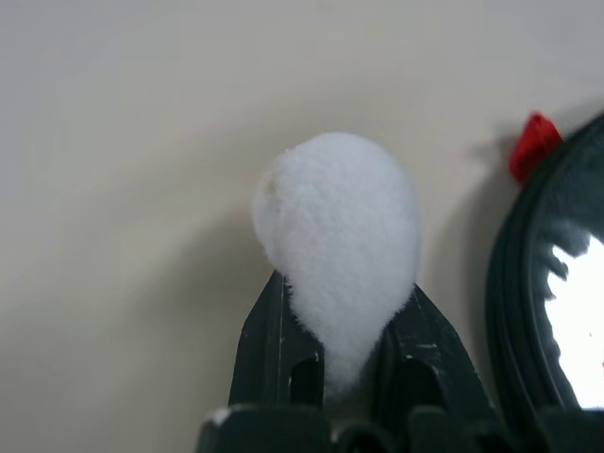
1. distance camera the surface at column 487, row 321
10.4cm
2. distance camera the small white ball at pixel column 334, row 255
6.6cm
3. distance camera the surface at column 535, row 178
12.0cm
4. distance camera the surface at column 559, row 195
11.4cm
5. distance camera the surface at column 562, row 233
11.1cm
